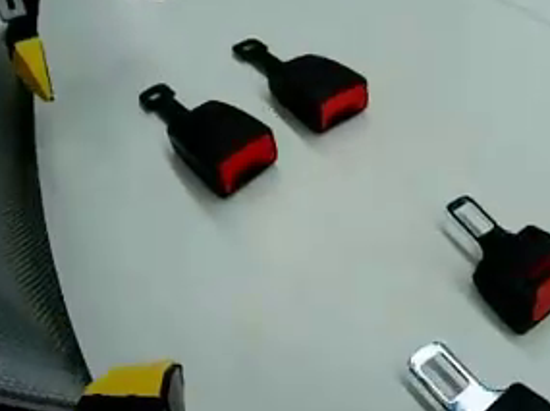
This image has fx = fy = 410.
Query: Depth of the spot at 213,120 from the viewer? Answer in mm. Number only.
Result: 279
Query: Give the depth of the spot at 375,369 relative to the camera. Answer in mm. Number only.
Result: 191
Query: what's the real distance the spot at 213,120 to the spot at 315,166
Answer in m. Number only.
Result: 0.078
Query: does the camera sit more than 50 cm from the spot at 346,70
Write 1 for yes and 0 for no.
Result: 0
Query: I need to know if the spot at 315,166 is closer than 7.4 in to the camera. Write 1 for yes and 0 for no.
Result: 0
